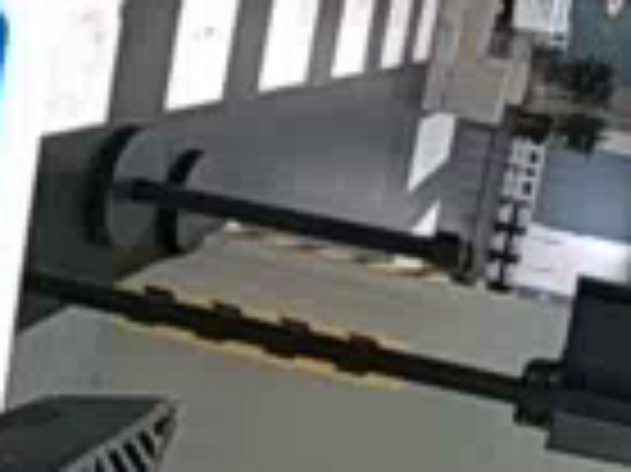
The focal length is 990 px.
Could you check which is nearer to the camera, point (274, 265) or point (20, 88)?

Point (20, 88)

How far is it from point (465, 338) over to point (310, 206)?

1.90 m

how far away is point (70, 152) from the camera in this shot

2.38 m

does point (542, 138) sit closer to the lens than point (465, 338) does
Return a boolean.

False

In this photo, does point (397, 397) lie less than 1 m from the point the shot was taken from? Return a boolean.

False

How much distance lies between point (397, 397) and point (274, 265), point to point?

0.69 m

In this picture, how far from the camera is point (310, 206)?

4.58 m

